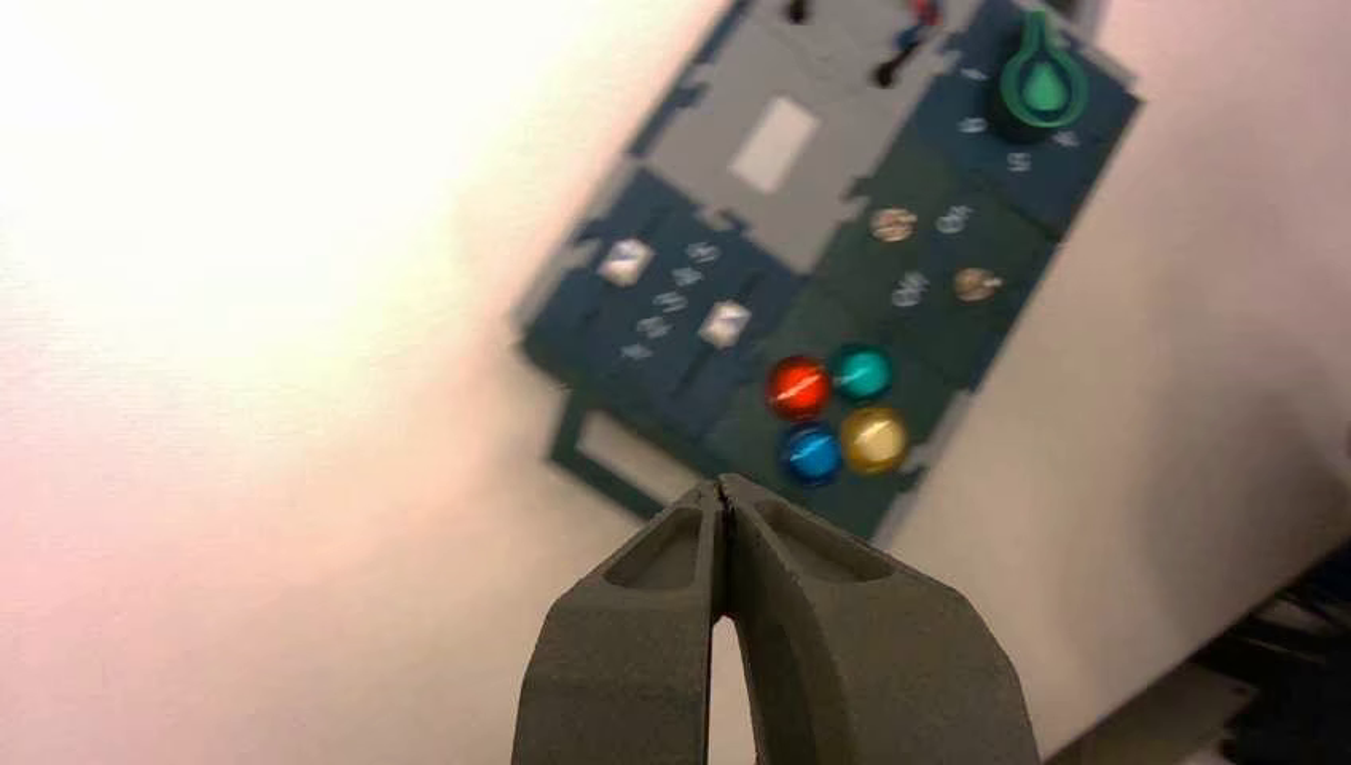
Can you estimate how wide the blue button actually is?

2.6 centimeters

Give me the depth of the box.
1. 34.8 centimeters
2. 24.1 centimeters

1. 34.8 centimeters

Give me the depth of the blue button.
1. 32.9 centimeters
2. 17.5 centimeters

1. 32.9 centimeters

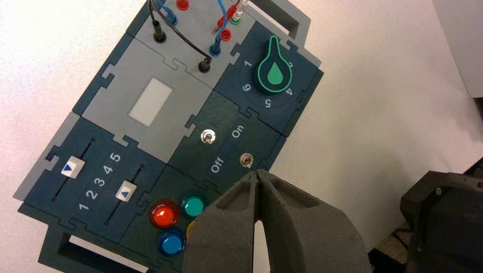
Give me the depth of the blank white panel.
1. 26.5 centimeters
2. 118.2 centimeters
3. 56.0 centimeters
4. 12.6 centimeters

1. 26.5 centimeters

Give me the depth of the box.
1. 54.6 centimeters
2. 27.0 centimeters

2. 27.0 centimeters

